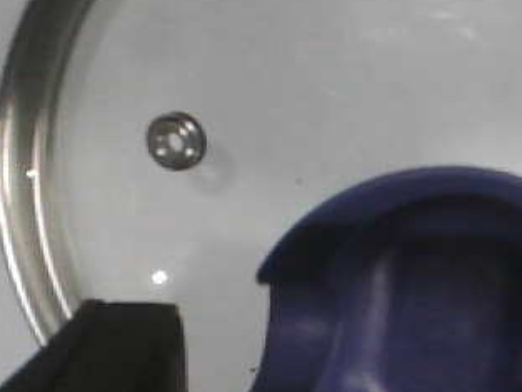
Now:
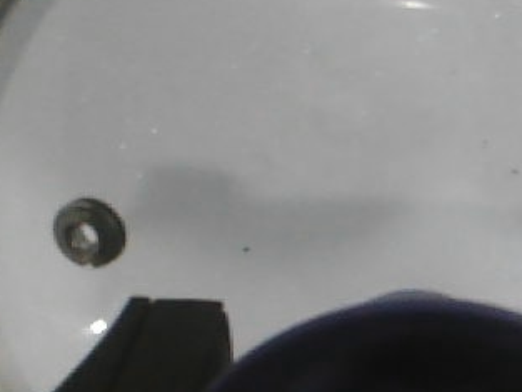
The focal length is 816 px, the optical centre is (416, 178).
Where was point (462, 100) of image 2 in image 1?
[483, 65]
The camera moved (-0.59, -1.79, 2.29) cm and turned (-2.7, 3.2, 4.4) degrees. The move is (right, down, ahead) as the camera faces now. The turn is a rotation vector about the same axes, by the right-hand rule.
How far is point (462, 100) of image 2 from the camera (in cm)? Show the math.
Same point in image 1: (483, 65)
Lens distortion: small
Corrected for the turn = (483, 65) rotated by (2.7, -3.2, -4.4) degrees = (427, 23)
Disparity in y = 23 - 100 = -77 px
Pixels from centre = 23 - 178 = -155 px
Depth = (focal length * move down - pixels from centre * move ahead) / disparity = (816 * (-1.79) - (-155) * 2.29) / (-77) = (-1460.64 - (-354.95)) / (-77) = -1105.69 / (-77) = 14.4 cm
